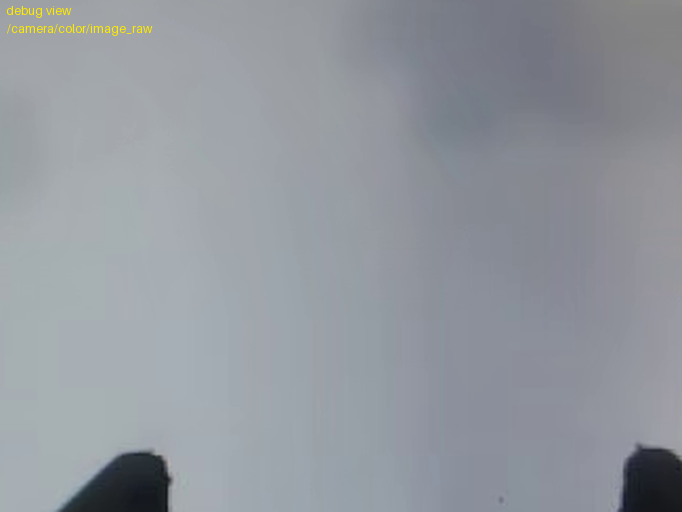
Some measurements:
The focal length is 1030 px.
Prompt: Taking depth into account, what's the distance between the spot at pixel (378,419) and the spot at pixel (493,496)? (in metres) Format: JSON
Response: {"answer_m": 0.041}

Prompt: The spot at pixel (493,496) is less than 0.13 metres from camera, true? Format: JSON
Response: {"answer": false}

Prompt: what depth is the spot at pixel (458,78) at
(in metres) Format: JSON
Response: {"answer_m": 0.293}

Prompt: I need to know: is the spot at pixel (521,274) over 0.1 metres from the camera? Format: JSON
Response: {"answer": true}

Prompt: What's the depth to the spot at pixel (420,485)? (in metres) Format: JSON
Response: {"answer_m": 0.296}

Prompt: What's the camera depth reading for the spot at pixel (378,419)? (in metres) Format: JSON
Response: {"answer_m": 0.294}

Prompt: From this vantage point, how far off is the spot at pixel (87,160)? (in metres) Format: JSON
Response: {"answer_m": 0.284}

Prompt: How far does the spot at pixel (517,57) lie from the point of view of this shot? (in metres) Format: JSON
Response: {"answer_m": 0.295}

